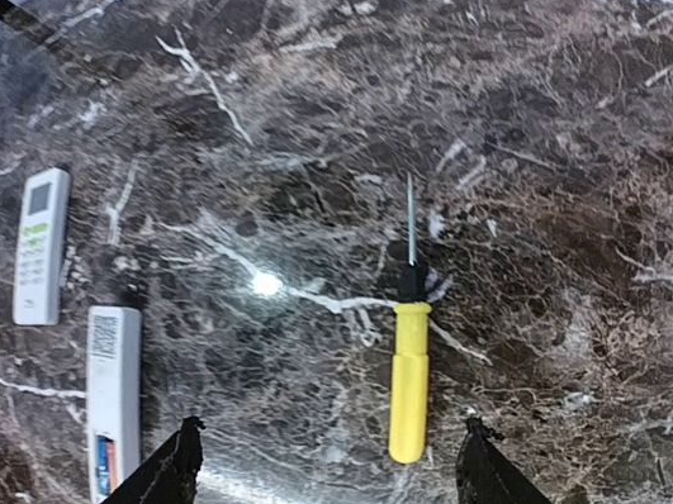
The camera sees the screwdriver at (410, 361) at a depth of 20.1 centimetres.
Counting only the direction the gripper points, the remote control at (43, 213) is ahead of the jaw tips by 23.9 centimetres.
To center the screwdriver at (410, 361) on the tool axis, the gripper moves 3.9 centimetres right and 5.4 centimetres down.
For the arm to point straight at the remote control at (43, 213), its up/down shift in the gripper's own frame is 3.4 centimetres down.
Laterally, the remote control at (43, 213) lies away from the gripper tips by 24.9 centimetres left.
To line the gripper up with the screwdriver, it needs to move 3.9 centimetres right.
